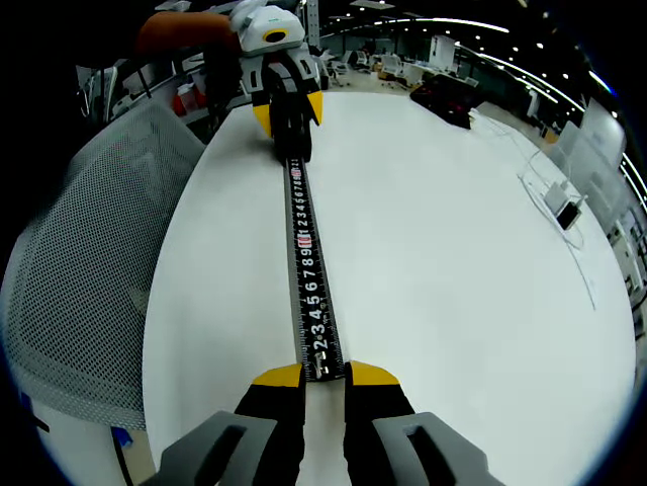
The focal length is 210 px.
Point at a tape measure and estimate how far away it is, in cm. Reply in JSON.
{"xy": [321, 358], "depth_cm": 11.6}
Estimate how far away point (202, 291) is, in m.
0.15
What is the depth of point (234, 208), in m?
0.20
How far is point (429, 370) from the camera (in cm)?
11.9
